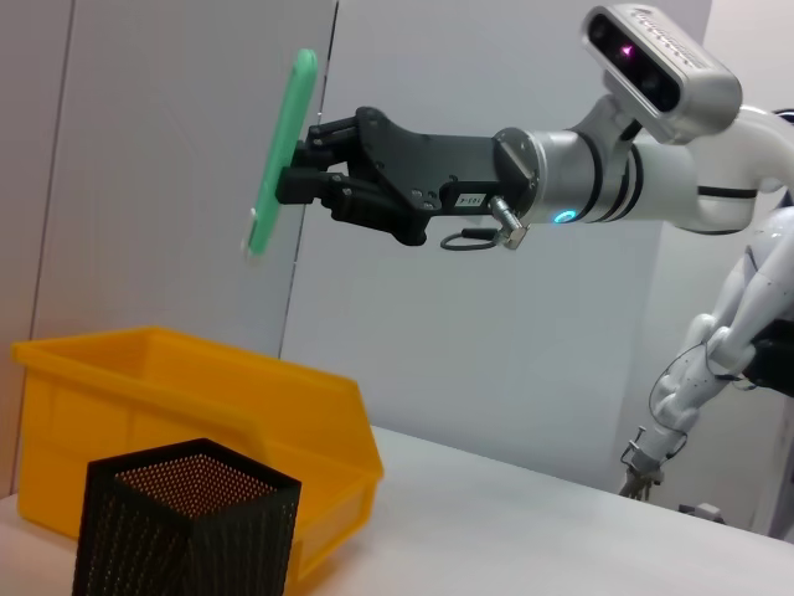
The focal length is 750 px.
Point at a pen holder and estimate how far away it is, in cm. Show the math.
Location: (186, 528)
Edges: (81, 517), (295, 517)
Apparent size = 295 - 81 = 214 px
Physical size: about 9.7 cm
Distance = focal length * physical size / apparent size = 750 * 9.7 / 214 = 34.0 cm
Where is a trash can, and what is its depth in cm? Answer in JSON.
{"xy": [186, 410], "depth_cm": 44.0}
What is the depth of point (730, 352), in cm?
185.7
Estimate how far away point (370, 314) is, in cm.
89.8
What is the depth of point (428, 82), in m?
0.860
